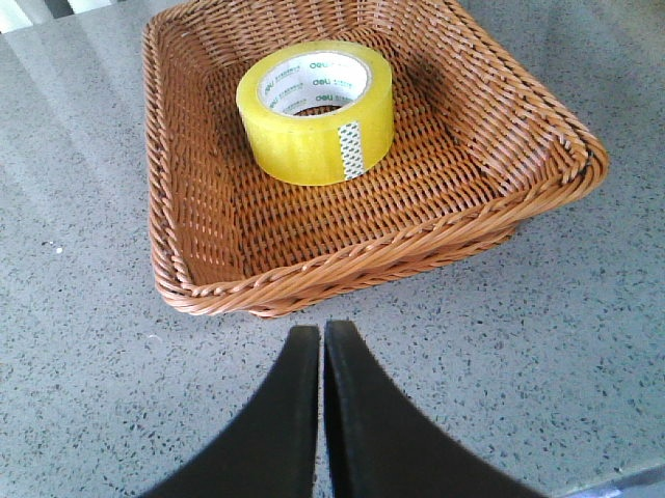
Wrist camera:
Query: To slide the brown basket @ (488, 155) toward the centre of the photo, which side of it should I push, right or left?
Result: Right.
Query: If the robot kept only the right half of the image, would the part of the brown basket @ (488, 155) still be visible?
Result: Yes.
